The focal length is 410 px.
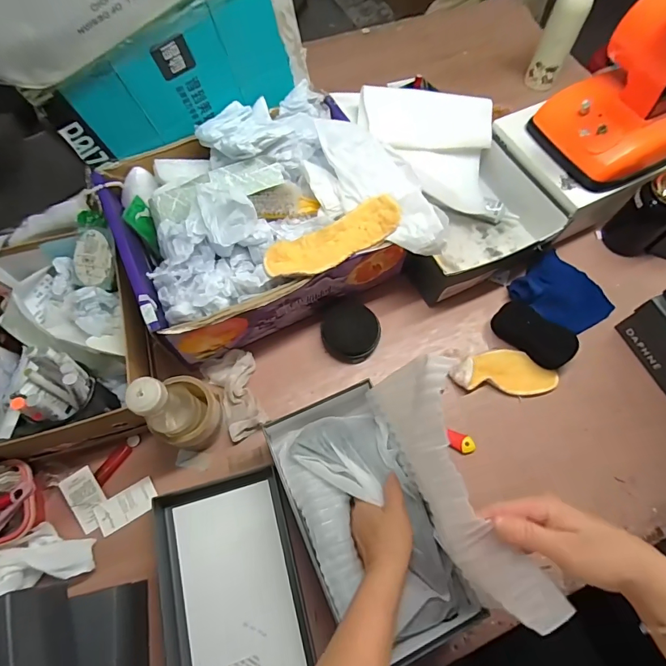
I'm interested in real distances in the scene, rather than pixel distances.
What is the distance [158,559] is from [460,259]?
0.639 metres

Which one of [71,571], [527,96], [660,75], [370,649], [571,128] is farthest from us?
[527,96]

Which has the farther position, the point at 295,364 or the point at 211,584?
the point at 295,364

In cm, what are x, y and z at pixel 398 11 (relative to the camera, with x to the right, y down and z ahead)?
(34.7, -170.6, 218.0)

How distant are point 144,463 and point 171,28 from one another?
1.906 feet

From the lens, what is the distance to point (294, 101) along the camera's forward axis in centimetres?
65.7

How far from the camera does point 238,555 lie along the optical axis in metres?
0.545

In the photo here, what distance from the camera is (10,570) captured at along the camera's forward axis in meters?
0.498

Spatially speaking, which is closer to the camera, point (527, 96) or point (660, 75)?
point (660, 75)

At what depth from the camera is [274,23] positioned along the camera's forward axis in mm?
577

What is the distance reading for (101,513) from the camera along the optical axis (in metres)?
0.558

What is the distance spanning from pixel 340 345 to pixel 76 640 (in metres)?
0.457

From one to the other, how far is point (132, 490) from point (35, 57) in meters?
0.542

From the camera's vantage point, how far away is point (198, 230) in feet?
1.895

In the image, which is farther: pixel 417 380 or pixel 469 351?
pixel 469 351

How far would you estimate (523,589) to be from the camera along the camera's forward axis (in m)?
0.351

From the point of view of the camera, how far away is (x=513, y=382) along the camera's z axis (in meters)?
0.642

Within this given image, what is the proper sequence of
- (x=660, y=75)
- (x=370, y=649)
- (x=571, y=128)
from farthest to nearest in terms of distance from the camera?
(x=571, y=128), (x=660, y=75), (x=370, y=649)

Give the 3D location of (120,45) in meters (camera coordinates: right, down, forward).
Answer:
(-0.261, -0.353, 0.504)

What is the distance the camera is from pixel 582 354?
2.156ft

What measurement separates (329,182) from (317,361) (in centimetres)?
27.3

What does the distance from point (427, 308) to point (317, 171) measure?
0.286 metres

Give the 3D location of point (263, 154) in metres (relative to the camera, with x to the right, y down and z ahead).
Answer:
(-0.101, -0.258, 0.596)
